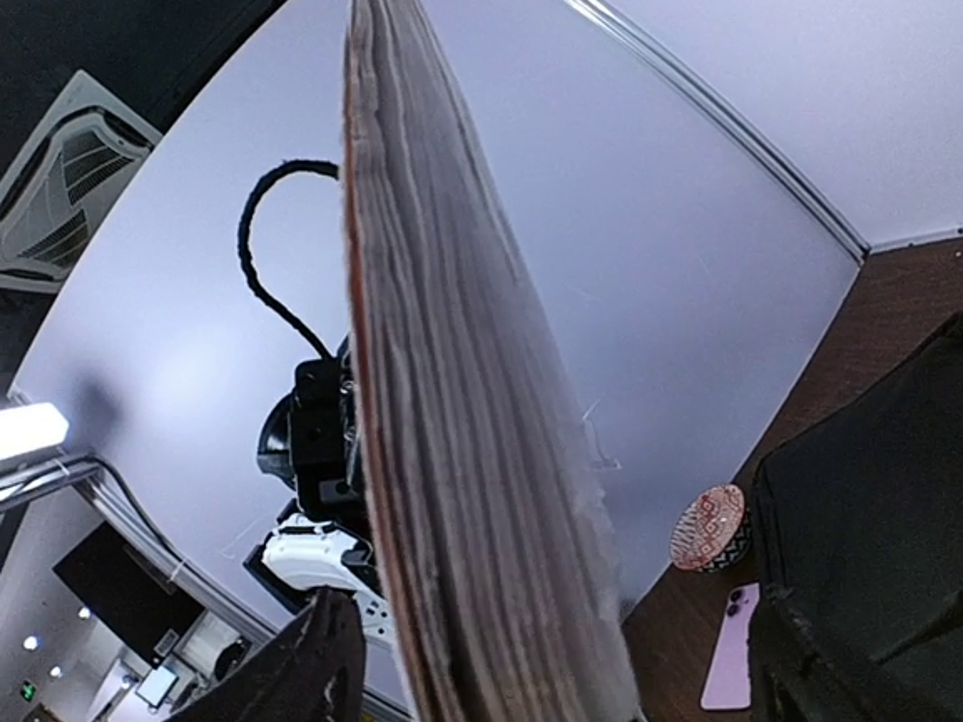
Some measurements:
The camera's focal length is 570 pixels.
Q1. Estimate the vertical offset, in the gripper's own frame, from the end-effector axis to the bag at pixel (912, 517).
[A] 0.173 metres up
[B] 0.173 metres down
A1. [B]

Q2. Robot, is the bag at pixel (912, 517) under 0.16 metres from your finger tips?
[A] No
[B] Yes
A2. [A]

